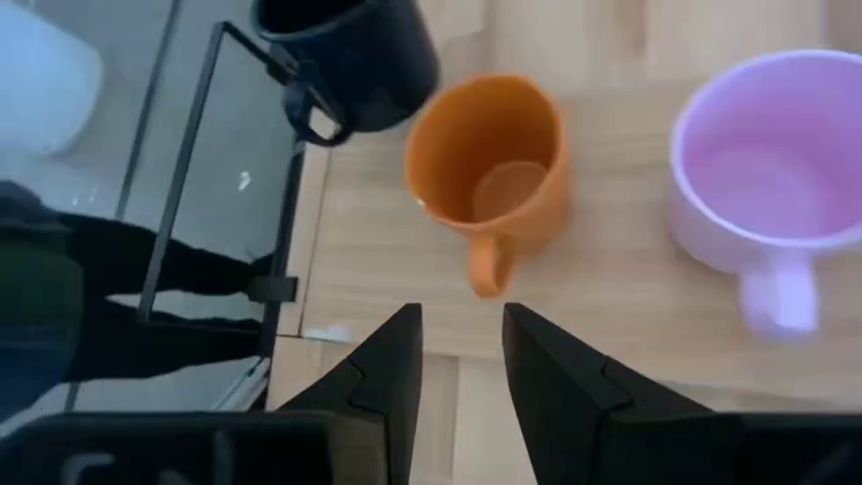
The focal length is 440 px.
If the orange mug at [492, 160] is to end up where the purple mug at [768, 160] is now, must it go right or left in the camera view?
Options: right | left
Answer: right
In the camera image, which way does the gripper travel when it goes straight from the purple mug at [768, 160] over to the orange mug at [492, 160]: right or left?
Options: left | right
Answer: left
